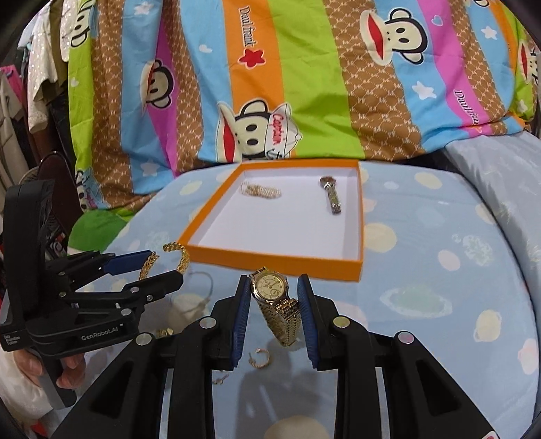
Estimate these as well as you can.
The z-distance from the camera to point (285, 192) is 0.334 m.
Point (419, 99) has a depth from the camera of 0.356 m.
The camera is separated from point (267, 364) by 0.147 m.
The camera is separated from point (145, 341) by 0.060 m.
